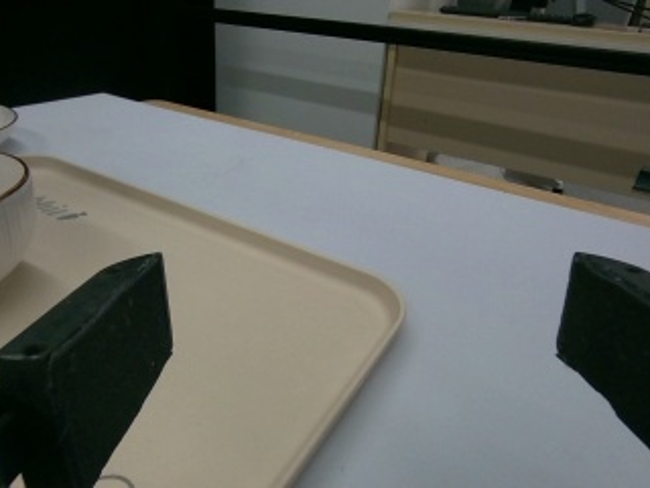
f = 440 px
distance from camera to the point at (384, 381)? 8.1 inches or so.
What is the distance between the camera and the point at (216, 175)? I'd say 16.3 inches.
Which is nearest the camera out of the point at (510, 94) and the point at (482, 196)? That would be the point at (482, 196).
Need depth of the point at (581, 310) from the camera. The depth is 3.4 inches.
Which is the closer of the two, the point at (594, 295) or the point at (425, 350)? I'd say the point at (594, 295).
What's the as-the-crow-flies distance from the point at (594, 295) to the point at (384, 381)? Around 5.3 inches, point to point.
